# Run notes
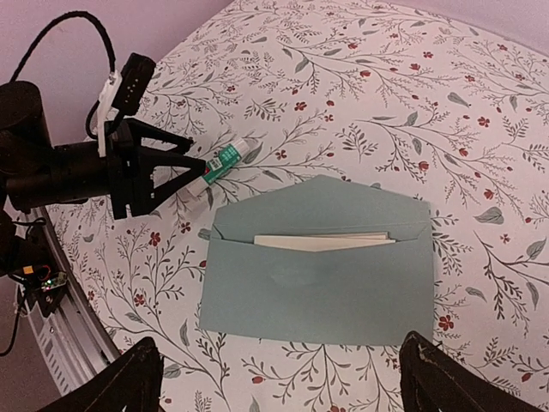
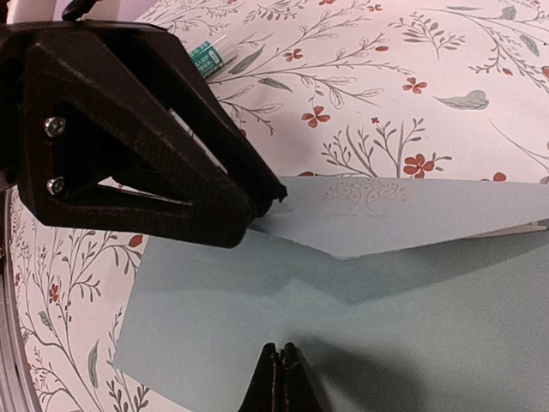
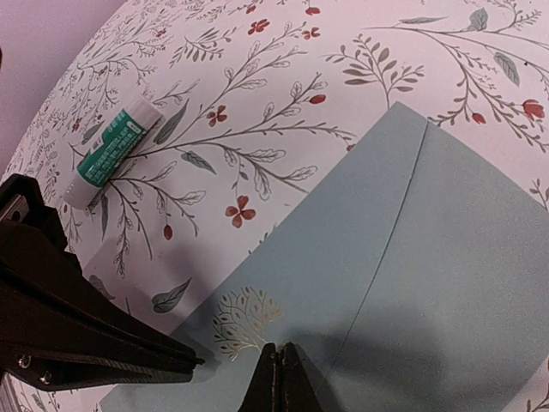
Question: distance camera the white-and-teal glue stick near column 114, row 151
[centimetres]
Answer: That's 16.4 centimeters.

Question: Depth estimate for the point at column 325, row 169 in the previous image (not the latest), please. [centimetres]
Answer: It's 12.8 centimeters away.

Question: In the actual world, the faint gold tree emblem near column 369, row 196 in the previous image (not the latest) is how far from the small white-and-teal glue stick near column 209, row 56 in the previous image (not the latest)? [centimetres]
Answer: Best guess: 14.9 centimeters.

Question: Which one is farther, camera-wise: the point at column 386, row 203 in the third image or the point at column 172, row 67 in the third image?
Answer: The farther one is the point at column 172, row 67 in the third image.

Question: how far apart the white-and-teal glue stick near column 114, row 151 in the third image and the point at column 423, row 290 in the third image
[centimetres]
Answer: About 18.1 centimeters apart.

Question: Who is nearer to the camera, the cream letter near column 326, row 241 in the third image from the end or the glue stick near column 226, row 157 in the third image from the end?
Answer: The cream letter, by the look of it.

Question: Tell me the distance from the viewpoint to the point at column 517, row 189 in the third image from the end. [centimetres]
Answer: It's about 23.6 centimeters away.

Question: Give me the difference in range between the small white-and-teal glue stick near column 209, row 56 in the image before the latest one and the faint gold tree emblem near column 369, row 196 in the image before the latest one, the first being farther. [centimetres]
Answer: 7.2 centimeters, approximately.

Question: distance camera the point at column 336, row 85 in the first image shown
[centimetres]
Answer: About 36.7 centimeters from the camera.

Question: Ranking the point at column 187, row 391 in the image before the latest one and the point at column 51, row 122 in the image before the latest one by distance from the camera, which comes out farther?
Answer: The point at column 187, row 391 in the image before the latest one is the more distant one.

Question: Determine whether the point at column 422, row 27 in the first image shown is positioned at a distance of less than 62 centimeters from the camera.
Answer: yes

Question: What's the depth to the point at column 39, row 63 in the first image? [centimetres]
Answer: 39.5 centimeters or so.

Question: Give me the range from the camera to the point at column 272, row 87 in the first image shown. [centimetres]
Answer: Roughly 40.0 centimeters.

